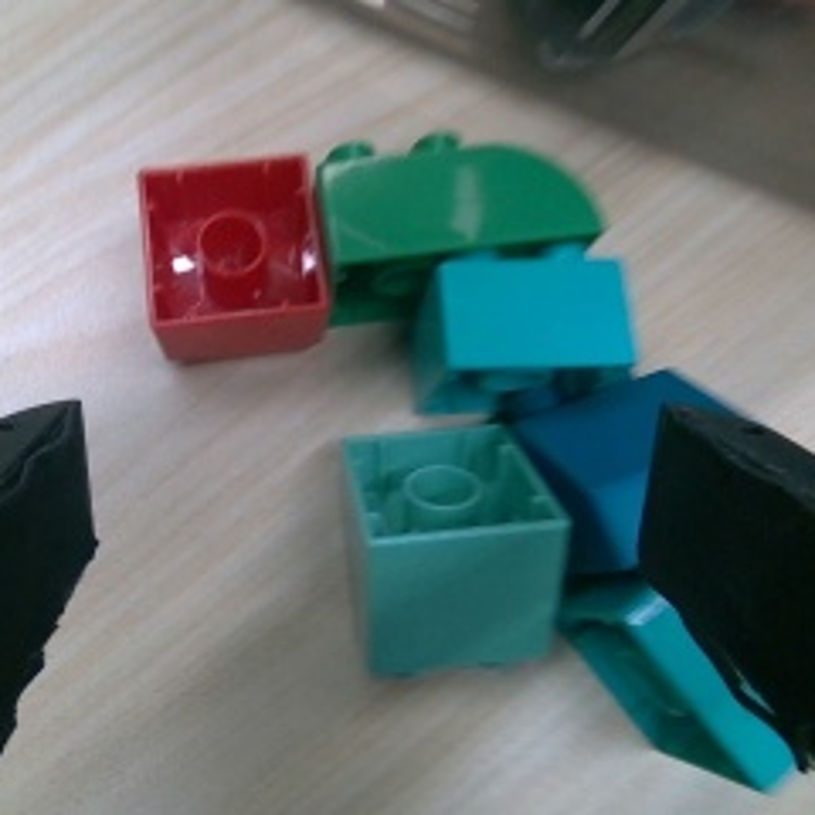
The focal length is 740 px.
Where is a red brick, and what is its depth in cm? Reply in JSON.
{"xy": [236, 259], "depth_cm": 14.1}
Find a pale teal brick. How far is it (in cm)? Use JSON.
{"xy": [453, 545], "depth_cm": 11.4}
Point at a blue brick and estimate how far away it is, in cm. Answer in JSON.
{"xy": [602, 466], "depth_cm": 11.9}
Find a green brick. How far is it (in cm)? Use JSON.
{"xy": [456, 212], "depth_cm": 12.6}
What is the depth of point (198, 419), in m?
0.148
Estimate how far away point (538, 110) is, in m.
0.167
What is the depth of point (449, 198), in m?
0.127
